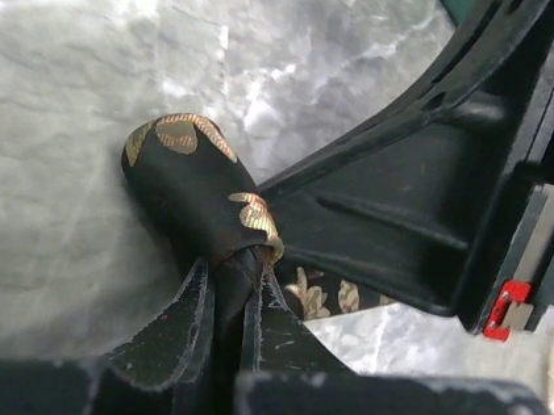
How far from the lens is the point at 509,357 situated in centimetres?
48.4

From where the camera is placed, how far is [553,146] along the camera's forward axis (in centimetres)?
14.7

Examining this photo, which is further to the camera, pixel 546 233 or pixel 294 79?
pixel 294 79

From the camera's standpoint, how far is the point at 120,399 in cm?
4.0

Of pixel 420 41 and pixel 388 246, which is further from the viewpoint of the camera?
pixel 420 41

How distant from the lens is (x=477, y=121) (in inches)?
5.88

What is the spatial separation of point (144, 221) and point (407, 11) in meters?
0.241

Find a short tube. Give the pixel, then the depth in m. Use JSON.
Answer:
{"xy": [186, 172], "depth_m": 0.143}

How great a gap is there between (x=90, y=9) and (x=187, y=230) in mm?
73

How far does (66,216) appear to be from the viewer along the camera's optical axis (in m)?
0.143

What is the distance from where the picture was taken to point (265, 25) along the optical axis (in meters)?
0.216

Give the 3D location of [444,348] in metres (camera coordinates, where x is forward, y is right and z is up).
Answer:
(0.360, 0.116, -0.098)

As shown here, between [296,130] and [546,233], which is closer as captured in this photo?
[546,233]

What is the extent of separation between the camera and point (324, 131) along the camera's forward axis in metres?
0.249

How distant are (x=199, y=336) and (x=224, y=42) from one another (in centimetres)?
13.7

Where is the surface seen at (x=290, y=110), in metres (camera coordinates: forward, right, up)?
(0.227, 0.006, 0.042)

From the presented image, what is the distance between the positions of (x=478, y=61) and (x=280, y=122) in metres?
0.093

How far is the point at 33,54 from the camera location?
0.137 m
